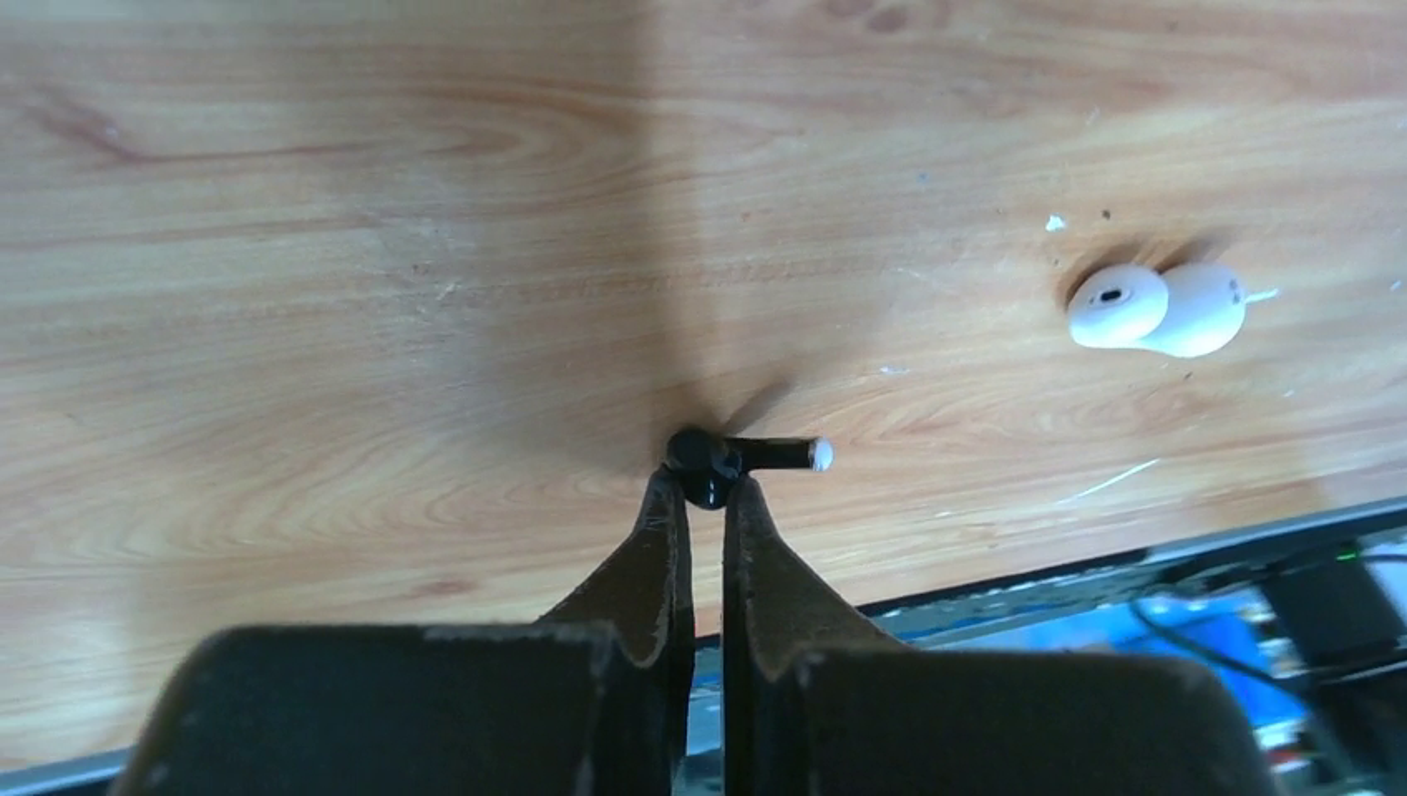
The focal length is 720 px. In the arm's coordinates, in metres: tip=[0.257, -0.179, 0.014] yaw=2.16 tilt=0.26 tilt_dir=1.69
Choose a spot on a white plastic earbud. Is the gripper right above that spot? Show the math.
White plastic earbud: at (1175, 314)
Spot straight below the gripper: (702, 459)
Gap right in the image ≈ 0.080 m
Gap up in the image ≈ 0.043 m
Image right, in the arm's axes = (cos(yaw), sin(yaw)) = (cos(2.16), sin(2.16)) = (-0.556, 0.831)
Image up, in the arm's axes = (-sin(yaw), cos(yaw)) = (-0.831, -0.556)
Move = gap right × image right + gap up × image up = 0.080 × (-0.556, 0.831) + 0.043 × (-0.831, -0.556) = (-0.080, 0.043) m
Goal = tip + move = (0.257, -0.179) + (-0.080, 0.043) = (0.177, -0.136) m
Distance to move = √((-0.080)² + 0.043²) = 0.091 m
Lined up (within 0.02 m)? 0.091 ≥ 0.02, so no
